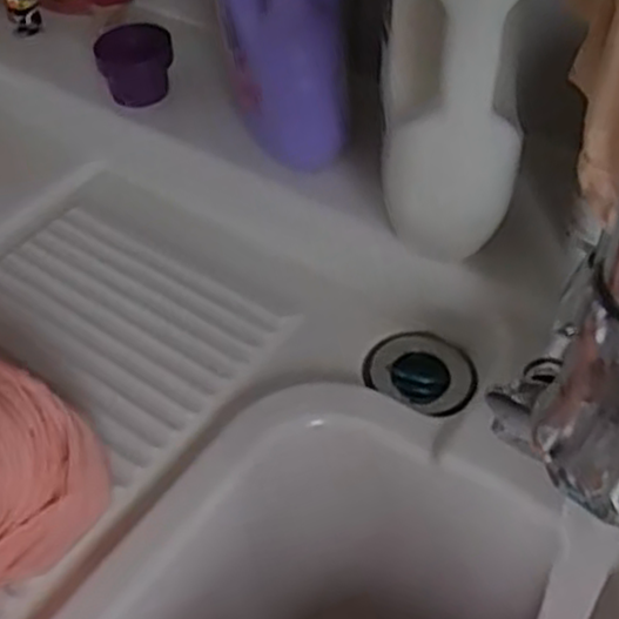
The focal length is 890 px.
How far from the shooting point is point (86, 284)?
586 mm

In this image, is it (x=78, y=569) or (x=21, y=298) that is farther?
(x=21, y=298)

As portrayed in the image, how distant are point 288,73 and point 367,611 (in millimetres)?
345

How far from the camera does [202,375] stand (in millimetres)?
529

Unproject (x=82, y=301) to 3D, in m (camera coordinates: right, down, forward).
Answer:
(-0.147, -0.005, 0.570)

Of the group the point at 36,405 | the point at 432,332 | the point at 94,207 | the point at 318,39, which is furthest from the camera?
the point at 94,207

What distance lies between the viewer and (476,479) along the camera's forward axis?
0.47 metres

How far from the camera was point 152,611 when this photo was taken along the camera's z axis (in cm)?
45.9

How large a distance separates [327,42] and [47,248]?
24.4cm

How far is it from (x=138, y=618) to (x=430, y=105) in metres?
0.29

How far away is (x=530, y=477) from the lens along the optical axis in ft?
1.52

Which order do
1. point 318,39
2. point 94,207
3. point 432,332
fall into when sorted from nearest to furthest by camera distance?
point 318,39 → point 432,332 → point 94,207

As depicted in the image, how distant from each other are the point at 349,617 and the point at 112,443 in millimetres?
209

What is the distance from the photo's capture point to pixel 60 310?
562mm

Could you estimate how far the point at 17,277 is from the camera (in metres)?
0.58

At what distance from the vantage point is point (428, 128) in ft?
1.47

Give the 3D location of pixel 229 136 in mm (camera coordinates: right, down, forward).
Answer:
(-57, -124, 625)

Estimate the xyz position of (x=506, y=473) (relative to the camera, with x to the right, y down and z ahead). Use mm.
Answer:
(97, 80, 468)

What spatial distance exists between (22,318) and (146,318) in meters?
0.08

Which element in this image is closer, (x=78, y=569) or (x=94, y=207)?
(x=78, y=569)

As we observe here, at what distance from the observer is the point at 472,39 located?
1.326 ft

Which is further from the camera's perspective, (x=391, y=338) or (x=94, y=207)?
(x=94, y=207)

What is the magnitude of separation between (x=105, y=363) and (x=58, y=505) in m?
0.12
